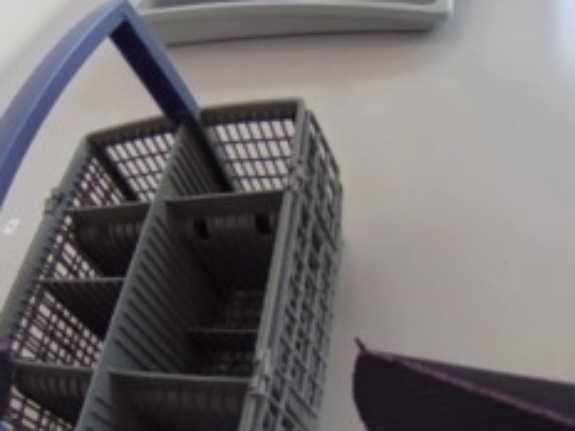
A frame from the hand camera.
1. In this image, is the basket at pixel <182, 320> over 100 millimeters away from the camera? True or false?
true
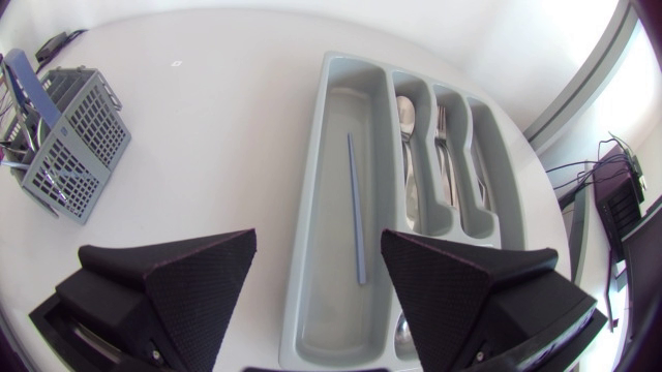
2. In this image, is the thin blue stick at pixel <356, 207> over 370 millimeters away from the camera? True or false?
false
